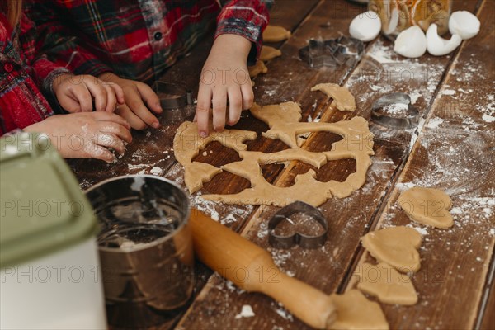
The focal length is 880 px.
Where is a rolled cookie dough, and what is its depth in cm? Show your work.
Location: (304, 181)
Edge pixels: (203, 195), (371, 140)
Size in pixels = √((371 − 203)² + (195 − 140)²) = 177 px
Physical size ≈ 20.4 cm
Distance = focal length × physical size ÷ size in pixels = 880 × 20.4 ÷ 177 = 101.4 cm
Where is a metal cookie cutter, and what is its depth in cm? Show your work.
Location: (332, 52)
Edge pixels: (299, 55), (364, 49)
Size in pixels = √((364 − 299)² + (55 − 49)²) = 65 px
Physical size ≈ 9.1 cm
Distance = focal length × physical size ÷ size in pixels = 880 × 9.1 ÷ 65 = 123.2 cm
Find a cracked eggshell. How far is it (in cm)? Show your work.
Location: (440, 42)
Edge pixels: (426, 38), (458, 46)
Size in pixels = √((458 − 426)² + (46 − 38)²) = 33 px
Physical size ≈ 4.5 cm
Distance = focal length × physical size ÷ size in pixels = 880 × 4.5 ÷ 33 = 120.0 cm
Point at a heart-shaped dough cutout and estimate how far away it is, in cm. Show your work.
Location: (395, 247)
Edge pixels: (363, 236), (418, 256)
Size in pixels = √((418 − 363)² + (256 − 236)²) = 59 px
Physical size ≈ 5.9 cm
Distance = focal length × physical size ÷ size in pixels = 880 × 5.9 ÷ 59 = 88.0 cm
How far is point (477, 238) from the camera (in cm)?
90.1
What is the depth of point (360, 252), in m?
0.887
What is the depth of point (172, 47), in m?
1.326
